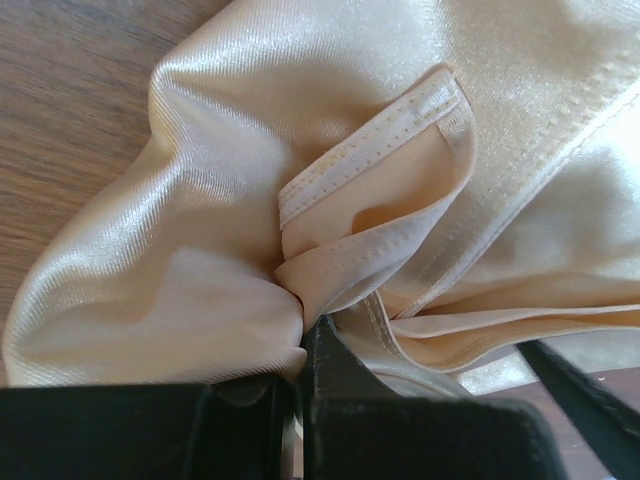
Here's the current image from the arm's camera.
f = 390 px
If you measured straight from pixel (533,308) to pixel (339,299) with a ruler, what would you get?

roughly 8.6 cm

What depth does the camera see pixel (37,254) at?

roughly 12.9 cm

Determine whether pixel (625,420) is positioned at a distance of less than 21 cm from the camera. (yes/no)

yes

